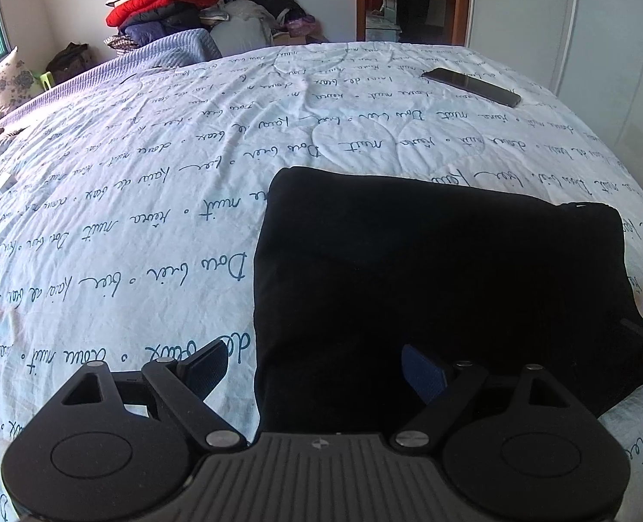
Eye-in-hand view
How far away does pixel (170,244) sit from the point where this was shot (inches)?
Approx. 9.3 inches.
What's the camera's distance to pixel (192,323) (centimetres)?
Approx. 19.2 centimetres.
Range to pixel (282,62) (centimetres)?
Approx. 51.0 centimetres.
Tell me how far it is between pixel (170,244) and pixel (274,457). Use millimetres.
Approx. 221 millimetres.
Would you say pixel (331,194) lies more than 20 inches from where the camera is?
No.
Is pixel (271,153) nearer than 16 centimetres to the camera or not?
No.
